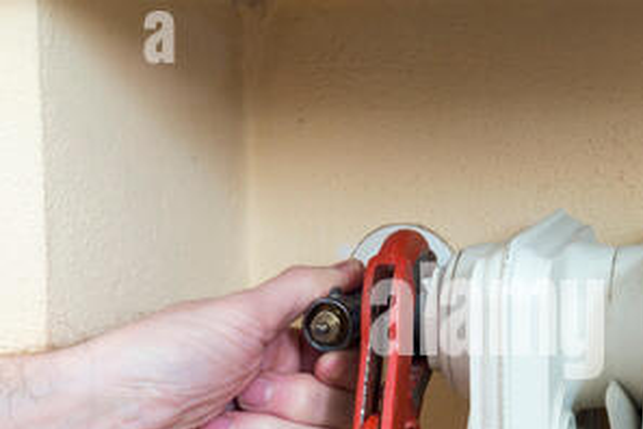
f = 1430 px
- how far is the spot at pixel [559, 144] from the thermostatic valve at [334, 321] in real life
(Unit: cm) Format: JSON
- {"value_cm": 25.1}
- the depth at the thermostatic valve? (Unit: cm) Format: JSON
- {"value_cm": 90.9}
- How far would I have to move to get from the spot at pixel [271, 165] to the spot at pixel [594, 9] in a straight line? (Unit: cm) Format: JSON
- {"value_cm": 27.2}
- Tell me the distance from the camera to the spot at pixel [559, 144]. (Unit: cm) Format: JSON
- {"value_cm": 105.9}
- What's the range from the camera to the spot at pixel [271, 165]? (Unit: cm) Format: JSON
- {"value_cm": 109.8}
